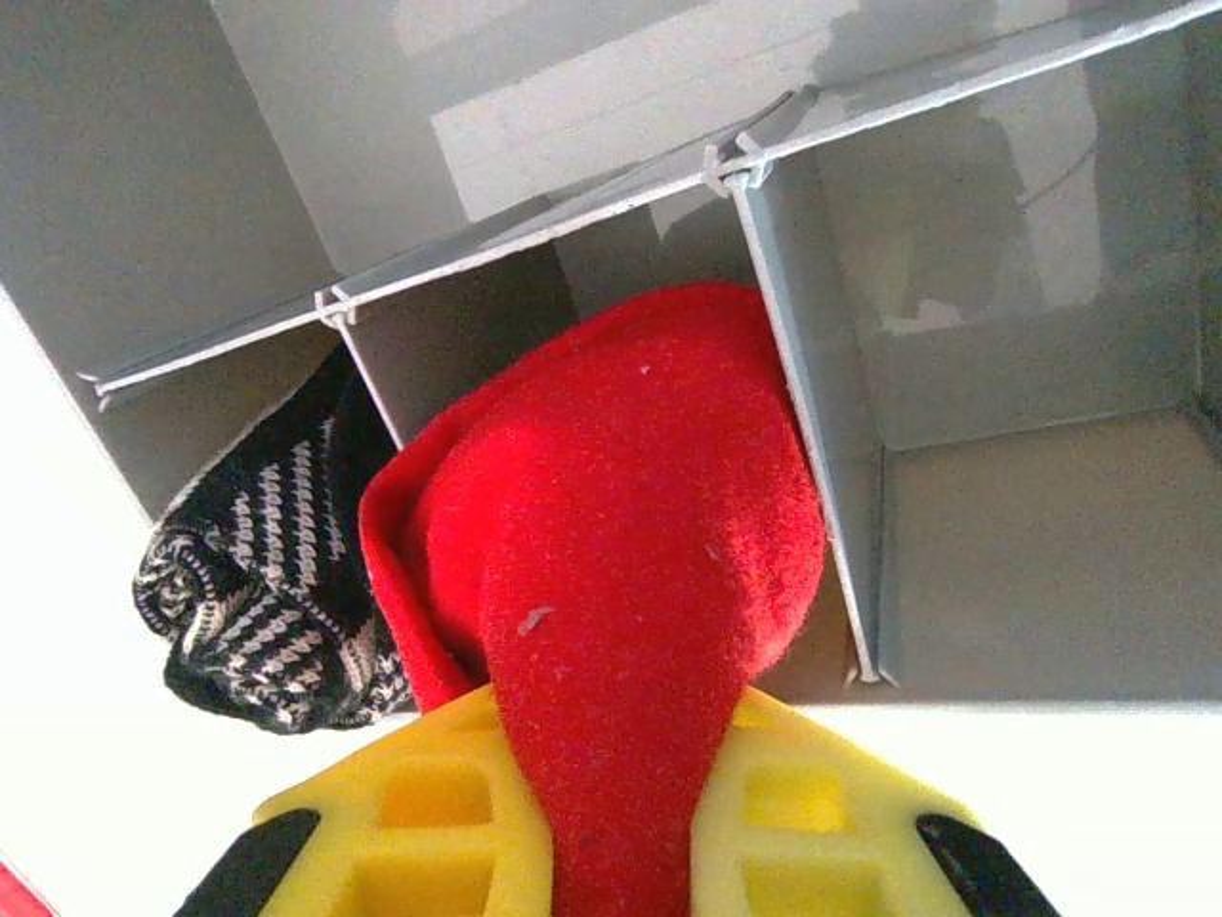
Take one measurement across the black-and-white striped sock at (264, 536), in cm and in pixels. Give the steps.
Physical size ≈ 5.7 cm
Edge pixels: (256, 425), (278, 732)
Size in pixels = sqrt((278 - 256)^2 + (732 - 425)^2) = 308 px
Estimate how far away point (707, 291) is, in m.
0.110
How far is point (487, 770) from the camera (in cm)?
7.0
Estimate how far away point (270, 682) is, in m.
0.122
